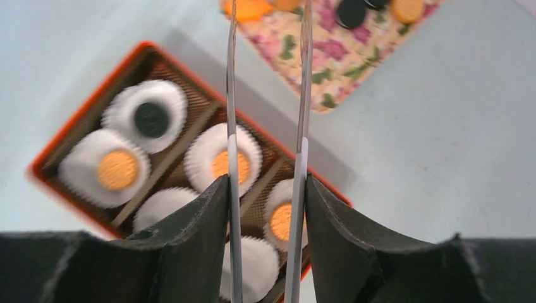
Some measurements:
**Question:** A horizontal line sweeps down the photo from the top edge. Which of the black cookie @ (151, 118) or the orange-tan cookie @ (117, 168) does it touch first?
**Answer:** the black cookie

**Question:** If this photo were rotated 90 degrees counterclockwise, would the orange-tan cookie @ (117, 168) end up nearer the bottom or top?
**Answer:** bottom

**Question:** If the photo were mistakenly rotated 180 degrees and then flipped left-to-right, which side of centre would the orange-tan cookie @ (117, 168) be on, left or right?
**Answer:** left

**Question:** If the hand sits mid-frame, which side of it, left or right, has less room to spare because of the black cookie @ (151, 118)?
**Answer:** left

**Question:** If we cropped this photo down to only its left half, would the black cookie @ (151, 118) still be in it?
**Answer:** yes

